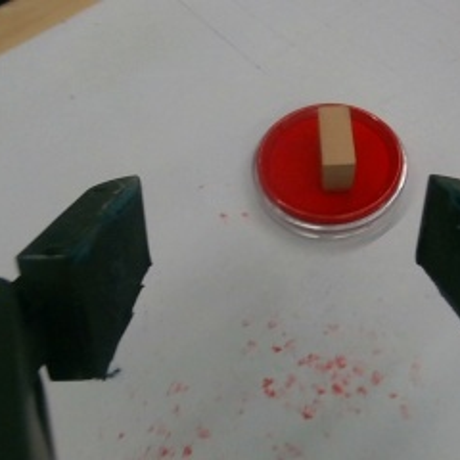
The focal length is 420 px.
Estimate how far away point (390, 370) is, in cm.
17.9
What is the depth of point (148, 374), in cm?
19.0
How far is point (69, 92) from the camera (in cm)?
28.3
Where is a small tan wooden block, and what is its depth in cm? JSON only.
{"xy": [334, 114], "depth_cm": 20.0}
